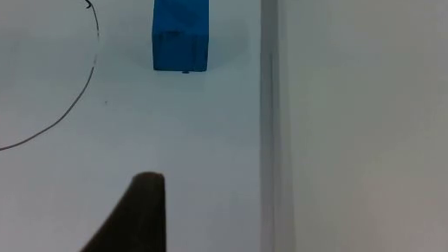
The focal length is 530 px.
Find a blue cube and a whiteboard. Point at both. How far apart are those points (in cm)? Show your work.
Blue cube: pixel (181, 16), depth ~ 45.7 cm
Whiteboard: pixel (3, 59), depth ~ 49.7 cm
Difference in the image plane ~ 17.1 cm
Depth difference = 49.7 - 45.7 = 4.0 cm
Straight-line distance = sqrt(difference in the image plane**2 + depth difference**2) = sqrt(17.1**2 + 4.0**2) = 17.6 cm
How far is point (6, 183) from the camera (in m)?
0.412
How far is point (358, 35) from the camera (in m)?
0.515
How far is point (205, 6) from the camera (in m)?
0.465
